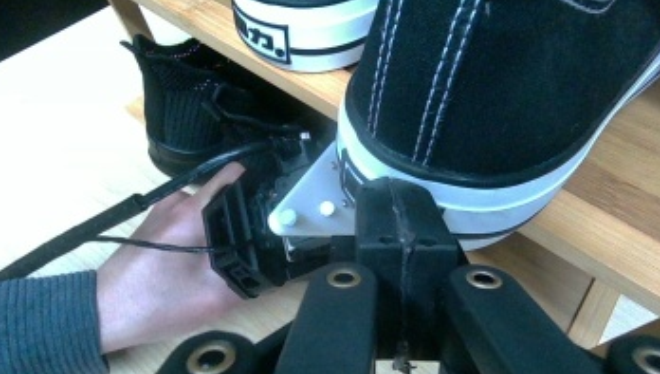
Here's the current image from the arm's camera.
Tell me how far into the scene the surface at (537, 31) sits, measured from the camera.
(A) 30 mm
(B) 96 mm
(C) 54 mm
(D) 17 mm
B
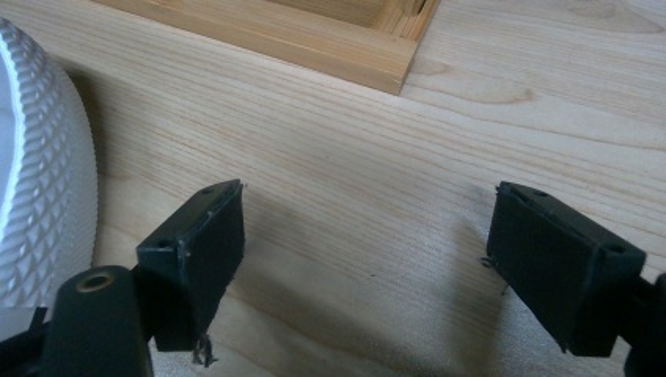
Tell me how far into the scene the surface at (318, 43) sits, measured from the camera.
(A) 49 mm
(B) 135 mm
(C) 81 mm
B
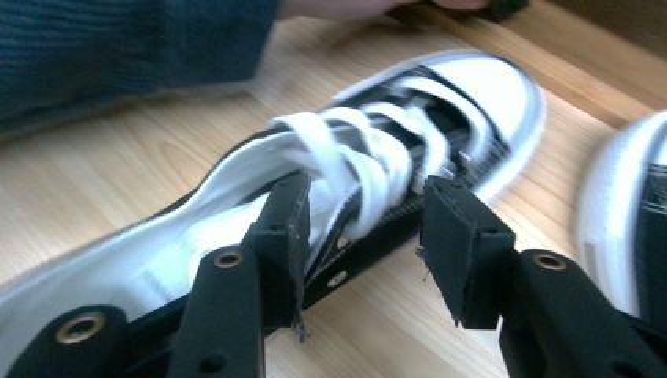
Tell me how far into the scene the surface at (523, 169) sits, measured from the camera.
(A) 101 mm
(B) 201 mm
B
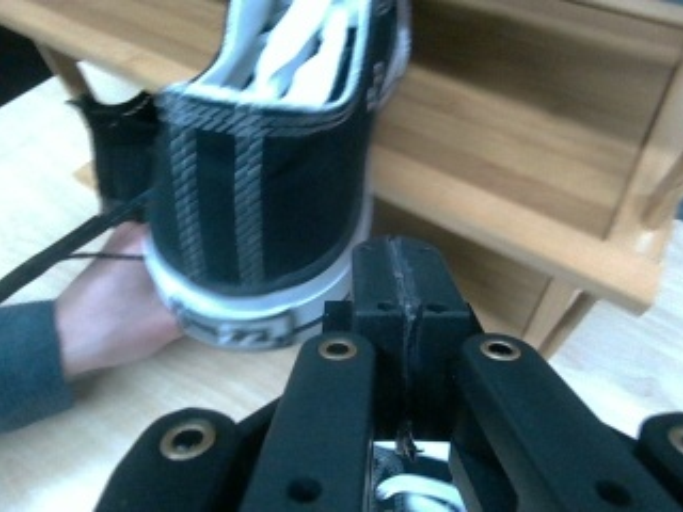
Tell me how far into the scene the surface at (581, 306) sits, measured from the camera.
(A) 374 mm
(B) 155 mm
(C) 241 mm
C
